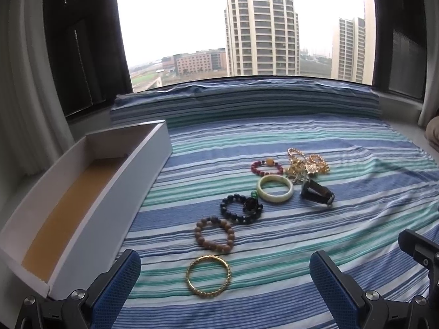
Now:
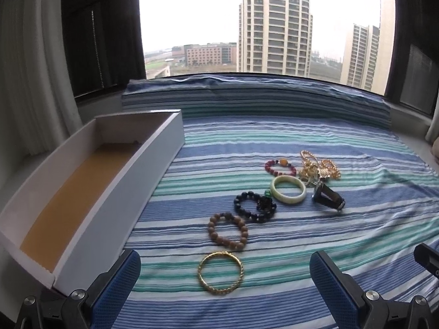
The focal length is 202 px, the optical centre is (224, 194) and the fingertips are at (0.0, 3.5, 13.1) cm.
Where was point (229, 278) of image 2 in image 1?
[217, 280]
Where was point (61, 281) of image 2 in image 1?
[55, 289]
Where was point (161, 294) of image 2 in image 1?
[151, 300]
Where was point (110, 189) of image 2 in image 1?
[97, 201]
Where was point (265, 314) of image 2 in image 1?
[254, 315]
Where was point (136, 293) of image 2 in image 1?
[129, 300]
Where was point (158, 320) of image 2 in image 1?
[149, 325]
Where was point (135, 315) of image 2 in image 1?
[128, 321]
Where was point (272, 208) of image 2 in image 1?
[258, 208]
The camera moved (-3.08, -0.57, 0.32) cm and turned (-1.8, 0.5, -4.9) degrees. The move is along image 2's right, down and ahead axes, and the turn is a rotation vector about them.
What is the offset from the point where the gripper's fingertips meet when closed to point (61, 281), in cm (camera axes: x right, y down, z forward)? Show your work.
Same point in image 1: (55, 289)
Lens distortion: too large to triangulate
Estimated depth ≈ 16.8 cm
Right of the camera ≈ -19.9 cm
Down from the camera ≈ 10.6 cm
From the fingertips = (right, down, depth) − fingertips = (-19.9, 10.6, 16.8) − (0.0, 3.5, 13.1) = (-19.9, 7.1, 3.7) cm
Is that point where the fingertips would close? no
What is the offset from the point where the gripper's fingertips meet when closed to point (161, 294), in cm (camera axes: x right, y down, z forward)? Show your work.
Same point in image 1: (151, 300)
Lens distortion: too large to triangulate
Estimated depth ≈ 25.8 cm
Right of the camera ≈ -9.2 cm
Down from the camera ≈ 14.6 cm
From the fingertips = (right, down, depth) − fingertips = (-9.2, 14.6, 25.8) − (0.0, 3.5, 13.1) = (-9.2, 11.1, 12.7) cm
Is that point where the fingertips would close? no
